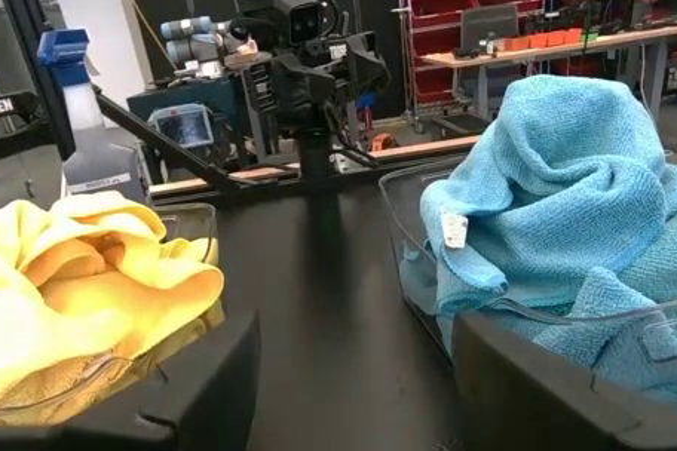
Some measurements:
The along-axis distance from the fingertips to the bright yellow microfiber towel seen at (11, 301) works out to 126 mm.
With respect to the gripper tips, the lateral displacement of the bright yellow microfiber towel seen at (11, 301) is 170 mm to the left.
